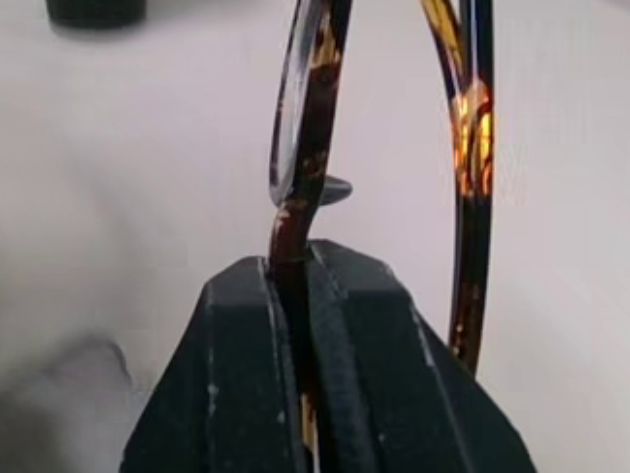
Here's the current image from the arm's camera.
The camera is separated from point (384, 311) by 0.076 metres.
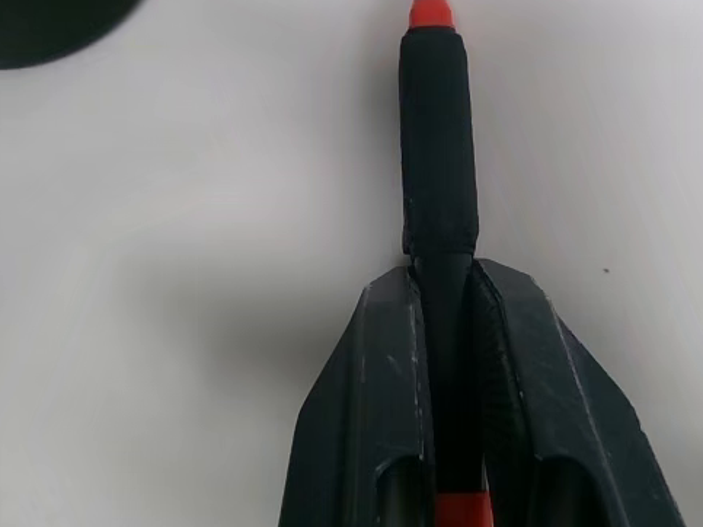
The camera is separated from the slim red-and-black marker located at (437, 130) by 0.096 metres.
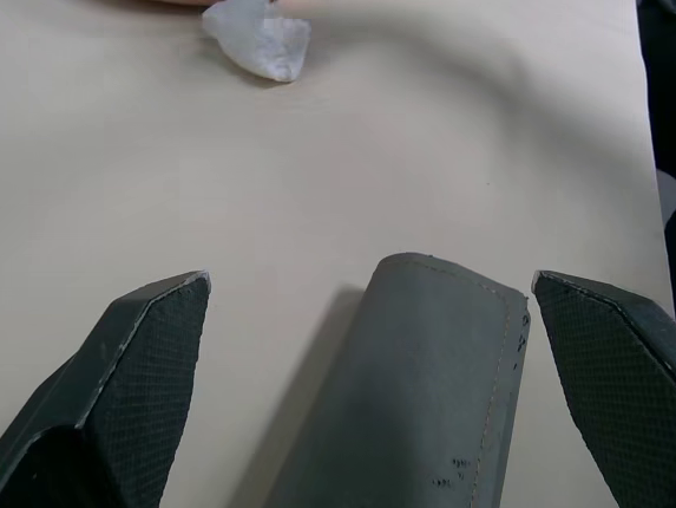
The camera is separated from the grey case located at (424, 401) by 0.136 metres.
